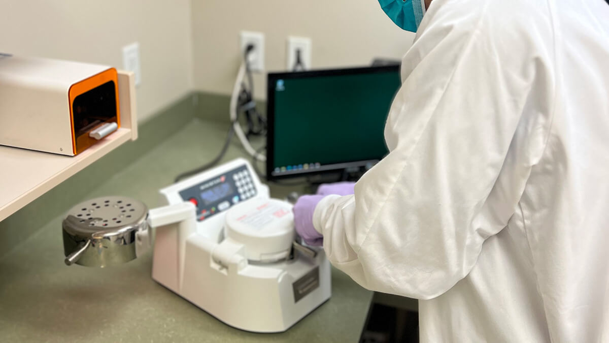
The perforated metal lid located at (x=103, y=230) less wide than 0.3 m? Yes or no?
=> Yes
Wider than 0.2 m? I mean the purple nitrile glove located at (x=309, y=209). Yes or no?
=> No
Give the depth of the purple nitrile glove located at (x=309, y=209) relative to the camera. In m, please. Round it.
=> ~1.6 m
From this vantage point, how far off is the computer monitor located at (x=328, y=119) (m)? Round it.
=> ~2.0 m
